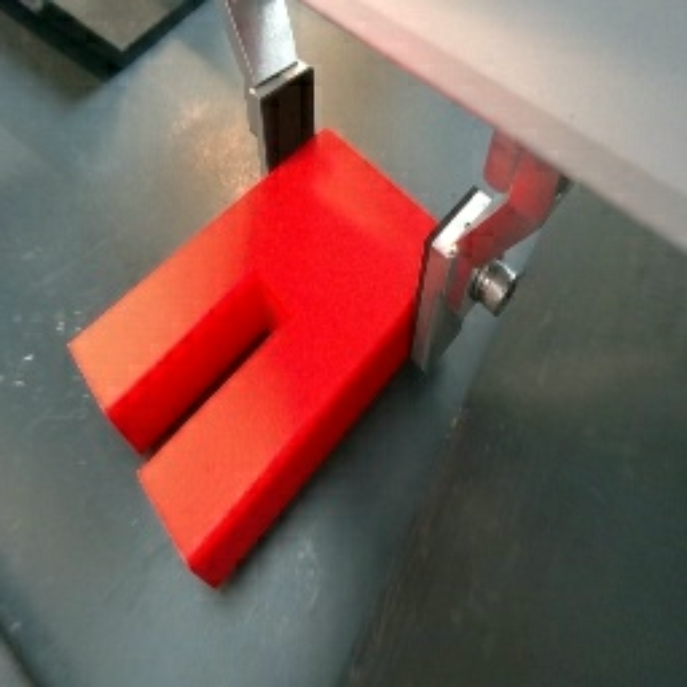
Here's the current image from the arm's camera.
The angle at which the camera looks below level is 59°.
